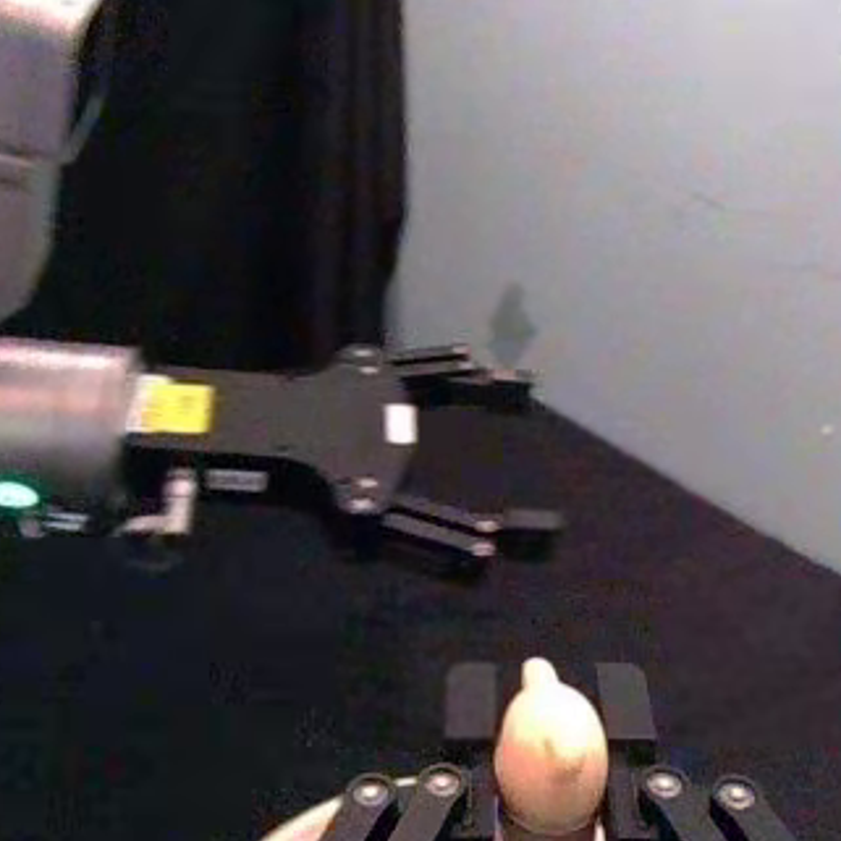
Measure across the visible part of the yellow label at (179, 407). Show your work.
Physical span: about 2.3 cm
Endpoints: (142, 407), (213, 407)
Span in the image = 213 - 142 = 71 px
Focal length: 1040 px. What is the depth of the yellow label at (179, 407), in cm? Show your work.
Distance = focal length * physical span / span in the image = 1040 * 2.3 / 71 = 33.7 cm
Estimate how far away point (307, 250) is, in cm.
99.2
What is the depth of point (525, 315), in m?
0.835
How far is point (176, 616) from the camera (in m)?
0.488
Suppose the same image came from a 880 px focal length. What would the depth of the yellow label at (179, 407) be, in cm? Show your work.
Distance = focal length * physical span / span in the image = 880 * 2.3 / 71 = 28.5 cm
